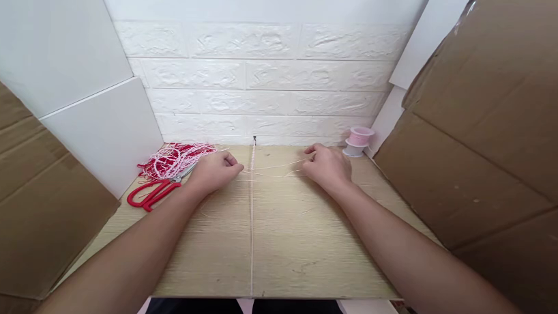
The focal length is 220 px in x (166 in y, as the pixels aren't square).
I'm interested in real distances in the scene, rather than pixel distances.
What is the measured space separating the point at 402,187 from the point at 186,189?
0.392 m

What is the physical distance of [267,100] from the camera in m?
0.464

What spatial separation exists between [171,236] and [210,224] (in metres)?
0.072

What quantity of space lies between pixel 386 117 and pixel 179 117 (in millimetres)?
466

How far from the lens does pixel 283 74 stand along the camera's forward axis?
41.9 cm

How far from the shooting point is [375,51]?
15.88 inches

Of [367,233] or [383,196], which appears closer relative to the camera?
[367,233]

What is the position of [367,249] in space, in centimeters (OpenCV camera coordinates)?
(12.1, 16.9, 32.5)

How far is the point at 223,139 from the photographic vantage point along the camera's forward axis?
0.548m

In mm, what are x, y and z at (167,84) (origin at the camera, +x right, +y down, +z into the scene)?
(-231, -200, 414)

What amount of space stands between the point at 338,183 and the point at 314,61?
0.303 m

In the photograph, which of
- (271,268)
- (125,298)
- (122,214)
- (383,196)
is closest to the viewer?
(125,298)

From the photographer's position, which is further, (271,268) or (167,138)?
(167,138)

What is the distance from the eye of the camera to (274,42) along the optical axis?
1.212 feet

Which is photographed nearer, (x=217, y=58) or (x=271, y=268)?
(x=271, y=268)

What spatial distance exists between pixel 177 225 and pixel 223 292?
4.78 inches

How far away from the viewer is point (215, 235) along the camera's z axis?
13.14 inches

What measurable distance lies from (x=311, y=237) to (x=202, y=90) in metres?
0.418

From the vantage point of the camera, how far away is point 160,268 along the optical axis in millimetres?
266

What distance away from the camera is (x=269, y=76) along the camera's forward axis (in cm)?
41.9

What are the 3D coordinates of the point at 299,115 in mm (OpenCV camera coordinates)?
(46, -130, 501)

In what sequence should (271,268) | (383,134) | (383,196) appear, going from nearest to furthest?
(271,268), (383,196), (383,134)

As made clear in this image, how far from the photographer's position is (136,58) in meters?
0.366
